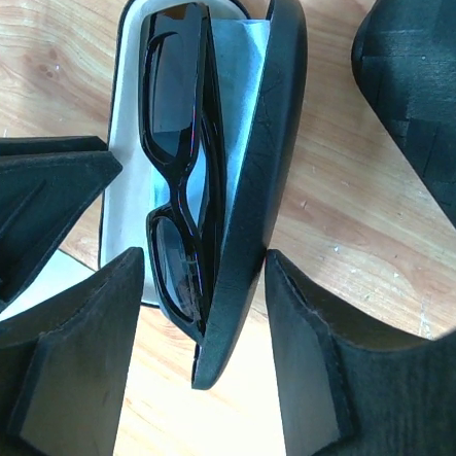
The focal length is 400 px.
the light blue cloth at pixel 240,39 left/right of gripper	Right
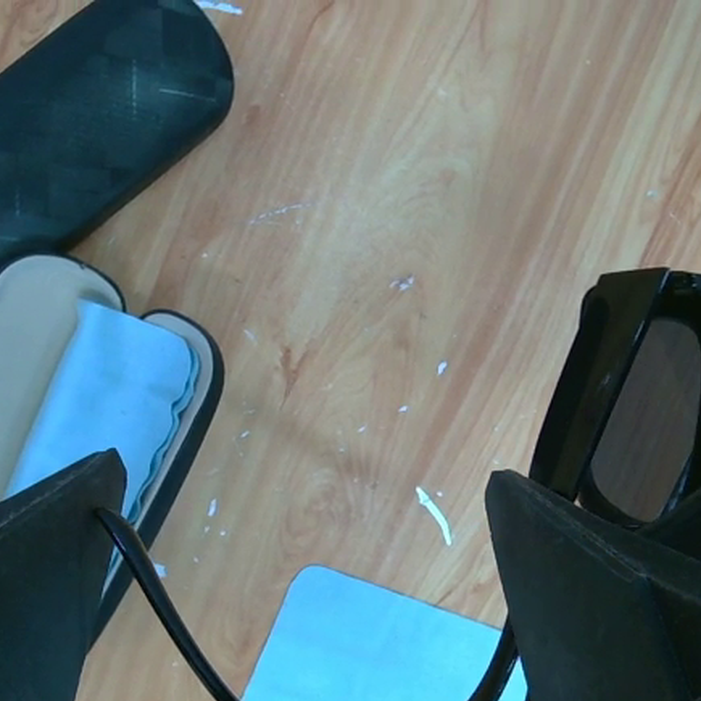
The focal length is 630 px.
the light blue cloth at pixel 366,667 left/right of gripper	Right
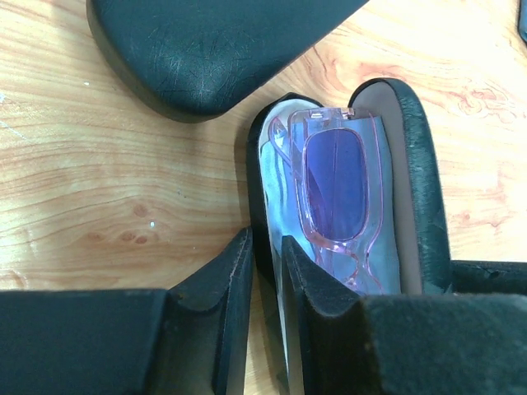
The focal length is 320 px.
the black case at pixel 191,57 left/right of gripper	Left
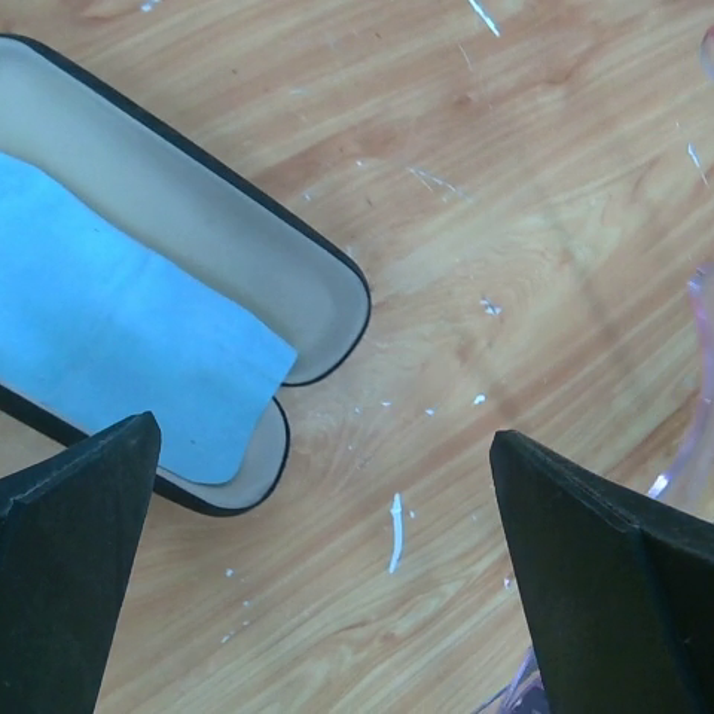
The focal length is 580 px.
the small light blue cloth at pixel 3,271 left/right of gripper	Left
